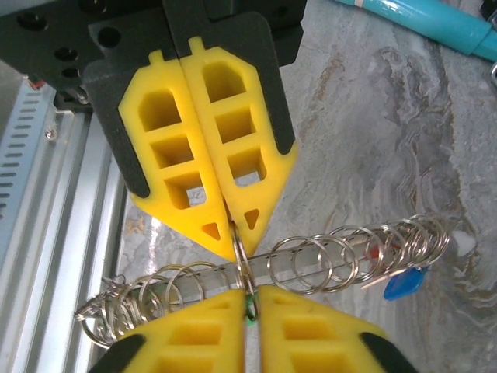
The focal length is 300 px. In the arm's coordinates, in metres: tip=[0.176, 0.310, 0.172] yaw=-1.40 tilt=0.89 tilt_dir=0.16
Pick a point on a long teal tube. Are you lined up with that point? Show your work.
Long teal tube: at (436, 19)
Going straight down, the gripper lands at: (252, 319)
Gap right in the picture ≈ 0.203 m
Gap up in the picture ≈ 0.289 m
Picture right, in the arm's axes = (cos(yaw), sin(yaw)) = (cos(-1.40), sin(-1.40)) = (0.170, -0.985)
Picture up, in the arm's axes = (-sin(yaw), cos(yaw)) = (0.985, 0.170)
Move = gap right × picture right + gap up × picture up = 0.203 × (0.170, -0.985) + 0.289 × (0.985, 0.170) = (0.319, -0.151) m
Goal = tip + move = (0.176, 0.310) + (0.319, -0.151) = (0.495, 0.159) m
Length of the move = √(0.319² + (-0.151)²) = 0.353 m
Lined up (within 0.02 m)? 0.353 ≥ 0.02, so no
